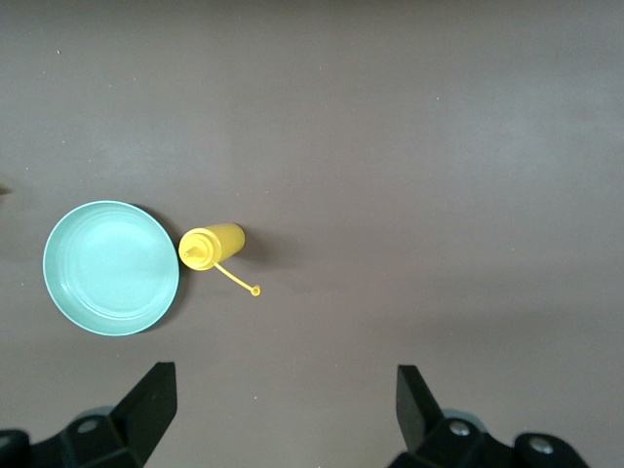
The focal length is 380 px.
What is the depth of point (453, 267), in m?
0.55
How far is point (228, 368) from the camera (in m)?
0.58
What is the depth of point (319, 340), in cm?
57.0
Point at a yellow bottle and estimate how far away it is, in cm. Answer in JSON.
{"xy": [205, 248], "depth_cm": 40.7}
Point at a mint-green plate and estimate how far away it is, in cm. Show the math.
Pixel: (111, 270)
Edge pixels: (43, 268), (178, 268)
Apparent size = 178 - 43 = 135 px
Real size ≈ 19.9 cm
Depth = focal length · real size / apparent size = 380 · 19.9 / 135 = 56.0 cm
